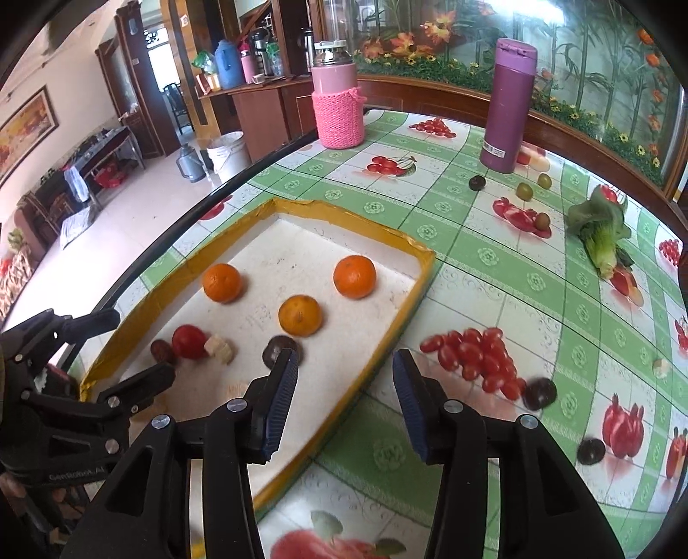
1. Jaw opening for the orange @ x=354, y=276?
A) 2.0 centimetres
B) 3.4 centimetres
B
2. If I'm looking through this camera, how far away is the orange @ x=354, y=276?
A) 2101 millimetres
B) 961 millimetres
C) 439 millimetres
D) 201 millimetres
D
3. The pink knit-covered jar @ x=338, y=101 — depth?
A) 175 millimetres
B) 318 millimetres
B
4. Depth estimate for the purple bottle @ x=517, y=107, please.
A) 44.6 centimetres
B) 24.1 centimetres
B
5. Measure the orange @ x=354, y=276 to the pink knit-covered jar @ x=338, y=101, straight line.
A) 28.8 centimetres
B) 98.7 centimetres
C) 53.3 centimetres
A
